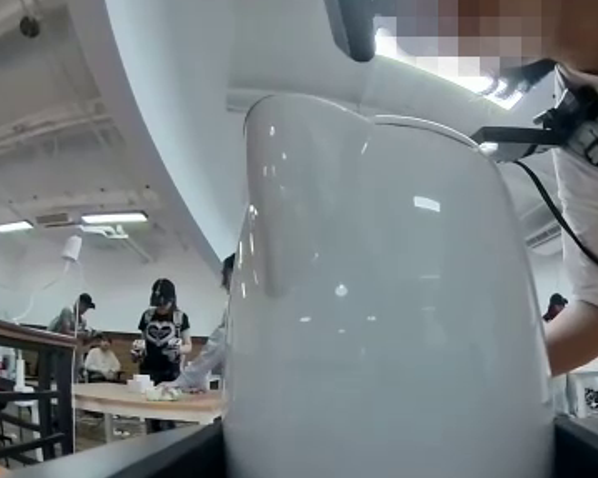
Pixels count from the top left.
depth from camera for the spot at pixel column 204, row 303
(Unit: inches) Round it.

182 in

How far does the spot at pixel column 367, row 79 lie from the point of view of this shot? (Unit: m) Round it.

2.49 m

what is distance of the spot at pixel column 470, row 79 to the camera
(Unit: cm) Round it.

152 cm

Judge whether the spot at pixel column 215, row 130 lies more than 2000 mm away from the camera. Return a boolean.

true

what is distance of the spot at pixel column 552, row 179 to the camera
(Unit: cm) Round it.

262 cm

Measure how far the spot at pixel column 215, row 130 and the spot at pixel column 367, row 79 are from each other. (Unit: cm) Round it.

160 cm

